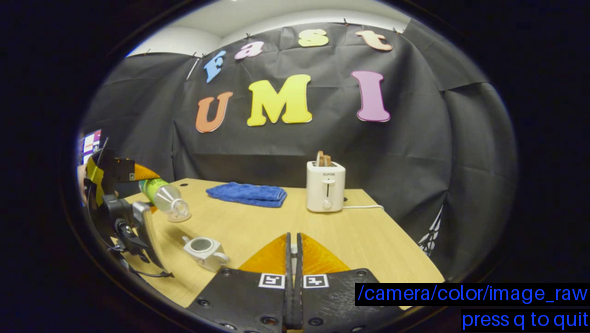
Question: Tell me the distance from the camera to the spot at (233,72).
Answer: Depth: 28.7 inches.

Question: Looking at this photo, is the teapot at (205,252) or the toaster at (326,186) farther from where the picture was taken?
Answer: The toaster is the more distant one.

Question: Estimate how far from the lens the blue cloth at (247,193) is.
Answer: Somewhere near 23.3 inches.

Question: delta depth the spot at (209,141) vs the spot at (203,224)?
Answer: About 18.4 inches further away.

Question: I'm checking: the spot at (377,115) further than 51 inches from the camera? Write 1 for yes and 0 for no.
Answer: 0

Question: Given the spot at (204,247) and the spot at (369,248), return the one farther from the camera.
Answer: Probably the spot at (369,248).

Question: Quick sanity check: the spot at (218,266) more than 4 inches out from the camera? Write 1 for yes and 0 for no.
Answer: 1

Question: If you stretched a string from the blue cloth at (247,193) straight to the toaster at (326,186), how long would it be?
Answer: That's roughly 13.3 inches.

